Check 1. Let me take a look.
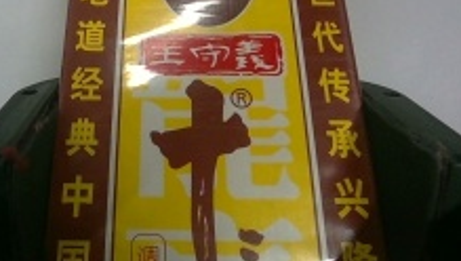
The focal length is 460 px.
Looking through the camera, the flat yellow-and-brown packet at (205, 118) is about 7.8 cm away.
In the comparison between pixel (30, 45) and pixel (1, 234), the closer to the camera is pixel (1, 234).
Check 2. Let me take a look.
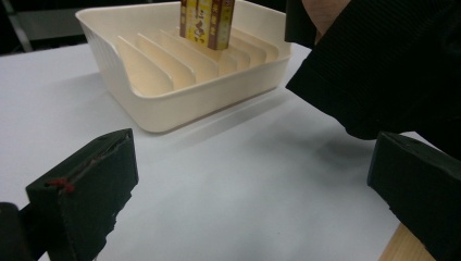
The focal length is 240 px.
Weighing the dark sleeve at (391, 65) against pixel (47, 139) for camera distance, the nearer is the dark sleeve at (391, 65).
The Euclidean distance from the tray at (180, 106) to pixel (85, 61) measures 23.2 cm.
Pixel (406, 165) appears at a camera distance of 7.2 cm.
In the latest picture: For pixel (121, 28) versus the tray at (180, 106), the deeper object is pixel (121, 28).
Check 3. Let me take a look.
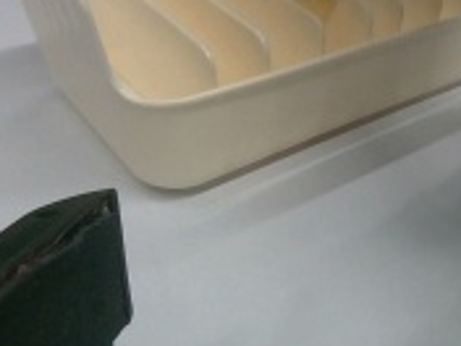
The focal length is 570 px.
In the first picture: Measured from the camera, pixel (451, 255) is 7.0 cm away.
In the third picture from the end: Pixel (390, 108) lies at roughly 8.1 cm from the camera.
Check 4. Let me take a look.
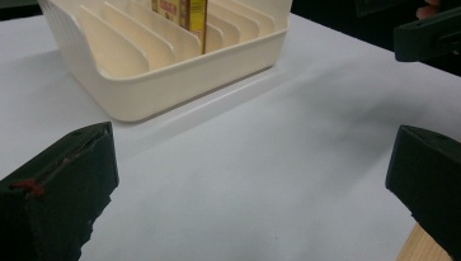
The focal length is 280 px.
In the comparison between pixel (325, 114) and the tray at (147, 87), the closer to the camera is the tray at (147, 87).
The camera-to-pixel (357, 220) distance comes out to 19.1 cm.
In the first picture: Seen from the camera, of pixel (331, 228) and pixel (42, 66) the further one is pixel (42, 66).
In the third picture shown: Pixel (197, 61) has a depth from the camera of 23.4 cm.
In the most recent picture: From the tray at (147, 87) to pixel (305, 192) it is 14.4 cm.
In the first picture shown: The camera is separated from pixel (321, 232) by 7.4 cm.
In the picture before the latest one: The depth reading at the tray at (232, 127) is 23.5 cm.
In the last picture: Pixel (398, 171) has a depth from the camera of 8.3 cm.
